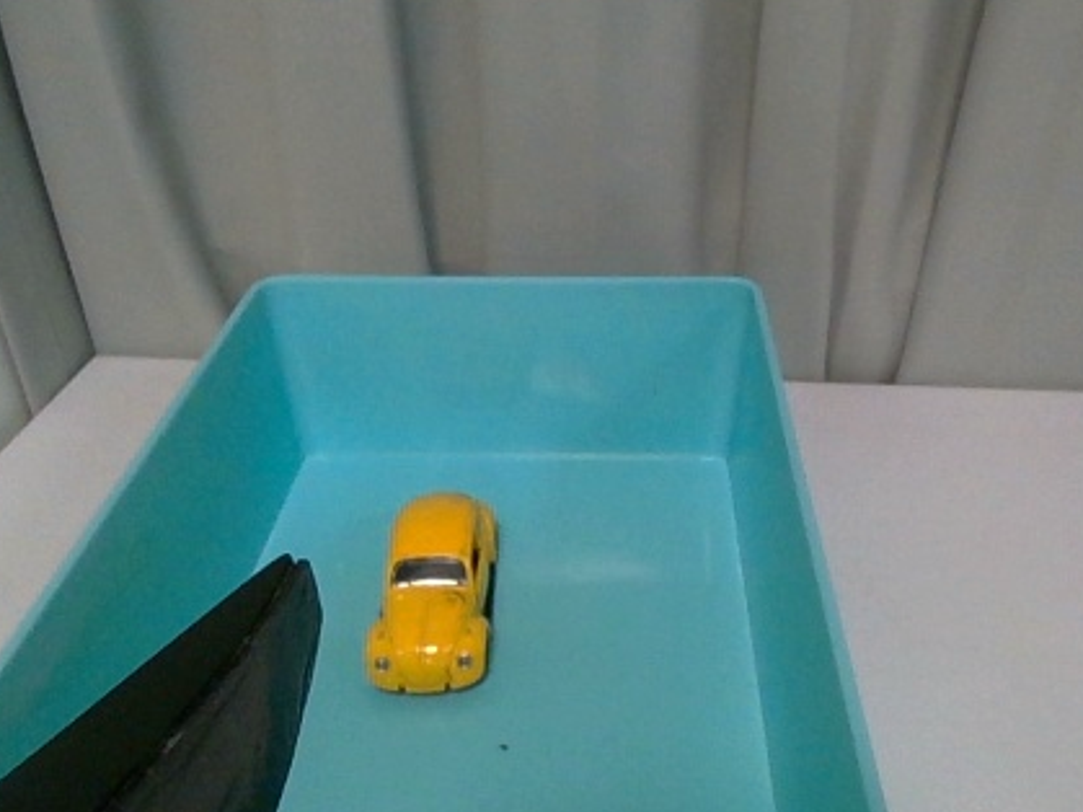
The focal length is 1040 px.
### What would you say the width of the toy located at 430,637 is?
roughly 4.1 cm

### Tell me the actual length of the toy located at 430,637.
roughly 8.1 cm

